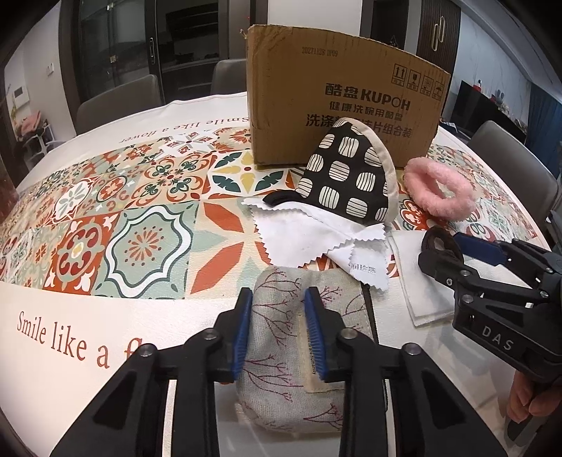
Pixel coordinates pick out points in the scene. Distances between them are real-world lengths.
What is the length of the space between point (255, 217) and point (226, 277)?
59 millimetres

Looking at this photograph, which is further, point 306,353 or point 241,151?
point 241,151

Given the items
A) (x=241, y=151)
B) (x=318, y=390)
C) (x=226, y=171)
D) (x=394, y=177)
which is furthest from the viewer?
(x=241, y=151)

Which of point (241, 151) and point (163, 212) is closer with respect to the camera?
point (163, 212)

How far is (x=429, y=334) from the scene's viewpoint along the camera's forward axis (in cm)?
11.4

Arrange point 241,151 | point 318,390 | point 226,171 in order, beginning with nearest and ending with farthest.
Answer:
point 318,390, point 226,171, point 241,151

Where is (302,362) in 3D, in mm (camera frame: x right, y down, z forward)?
(12, 60, 93)

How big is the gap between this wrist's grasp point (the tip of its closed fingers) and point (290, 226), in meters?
0.055

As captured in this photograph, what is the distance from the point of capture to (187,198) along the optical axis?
0.196m

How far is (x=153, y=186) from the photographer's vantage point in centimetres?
20.9

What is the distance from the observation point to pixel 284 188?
206 mm

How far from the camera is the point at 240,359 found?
0.075m

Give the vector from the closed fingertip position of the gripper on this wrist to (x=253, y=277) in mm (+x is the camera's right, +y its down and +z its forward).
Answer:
(-17, -9, 13)

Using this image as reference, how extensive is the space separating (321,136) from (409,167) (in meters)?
0.106

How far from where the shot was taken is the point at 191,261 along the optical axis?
149mm

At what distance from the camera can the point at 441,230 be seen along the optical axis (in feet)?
0.484

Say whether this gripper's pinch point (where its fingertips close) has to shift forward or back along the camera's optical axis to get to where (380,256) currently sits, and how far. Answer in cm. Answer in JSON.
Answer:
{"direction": "forward", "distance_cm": 2.1}

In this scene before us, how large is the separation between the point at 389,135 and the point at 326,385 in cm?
24.6

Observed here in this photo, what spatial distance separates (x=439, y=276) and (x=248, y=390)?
0.446 ft

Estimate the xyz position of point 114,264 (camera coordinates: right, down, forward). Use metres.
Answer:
(-0.138, 0.022, 0.142)

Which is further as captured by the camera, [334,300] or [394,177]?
[394,177]

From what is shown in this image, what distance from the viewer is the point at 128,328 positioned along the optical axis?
111mm

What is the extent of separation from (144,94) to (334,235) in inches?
28.78

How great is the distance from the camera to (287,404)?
0.244 feet

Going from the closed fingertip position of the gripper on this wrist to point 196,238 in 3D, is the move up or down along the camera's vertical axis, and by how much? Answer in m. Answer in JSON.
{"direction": "up", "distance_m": 0.035}

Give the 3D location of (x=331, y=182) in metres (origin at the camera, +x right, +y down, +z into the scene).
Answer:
(0.044, -0.047, 0.172)

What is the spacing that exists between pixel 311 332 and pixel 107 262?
0.565 ft
